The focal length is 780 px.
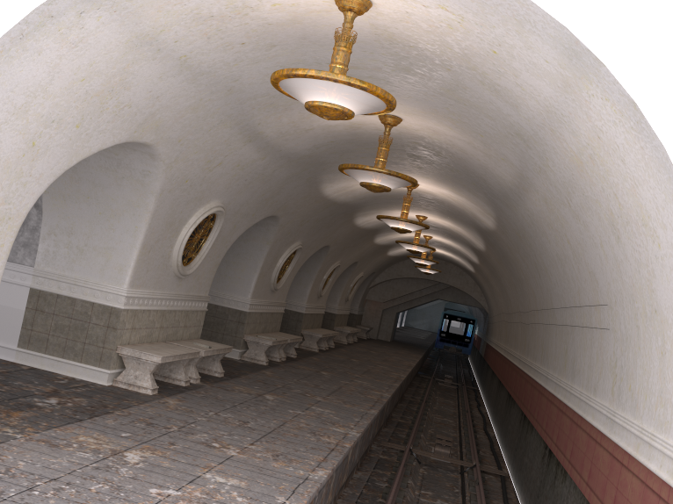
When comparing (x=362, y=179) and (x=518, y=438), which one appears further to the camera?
(x=518, y=438)

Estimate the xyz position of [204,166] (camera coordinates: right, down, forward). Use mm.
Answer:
(-1660, -1073, 9779)

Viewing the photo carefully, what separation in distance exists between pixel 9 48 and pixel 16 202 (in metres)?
1.71

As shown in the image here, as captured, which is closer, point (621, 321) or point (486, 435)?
point (621, 321)

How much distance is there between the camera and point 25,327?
9.78 metres

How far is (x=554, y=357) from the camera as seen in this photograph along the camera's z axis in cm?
1165

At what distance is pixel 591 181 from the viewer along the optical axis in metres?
6.56

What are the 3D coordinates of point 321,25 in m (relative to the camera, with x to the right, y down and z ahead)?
(-0.14, -1.96, 6.83)

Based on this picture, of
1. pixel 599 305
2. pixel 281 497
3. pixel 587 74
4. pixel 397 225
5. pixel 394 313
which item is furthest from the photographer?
pixel 394 313

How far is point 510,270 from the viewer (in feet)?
55.8

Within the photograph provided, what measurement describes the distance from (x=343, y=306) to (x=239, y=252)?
13708 millimetres

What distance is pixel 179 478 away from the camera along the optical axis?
6185mm

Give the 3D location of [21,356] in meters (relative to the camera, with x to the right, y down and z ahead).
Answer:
(-4.01, 1.32, 9.75)

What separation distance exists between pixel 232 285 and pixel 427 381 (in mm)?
17274

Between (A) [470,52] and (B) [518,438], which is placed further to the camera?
(B) [518,438]

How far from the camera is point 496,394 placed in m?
23.0

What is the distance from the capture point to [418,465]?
47.1 feet

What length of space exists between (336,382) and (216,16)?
9.90 meters

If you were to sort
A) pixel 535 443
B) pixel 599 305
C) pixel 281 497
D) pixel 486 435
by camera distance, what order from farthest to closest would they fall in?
pixel 486 435, pixel 535 443, pixel 599 305, pixel 281 497

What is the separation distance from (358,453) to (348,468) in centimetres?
108

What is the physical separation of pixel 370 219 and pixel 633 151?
14357mm

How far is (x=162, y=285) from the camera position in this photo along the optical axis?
1074cm

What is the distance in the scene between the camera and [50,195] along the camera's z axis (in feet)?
31.8
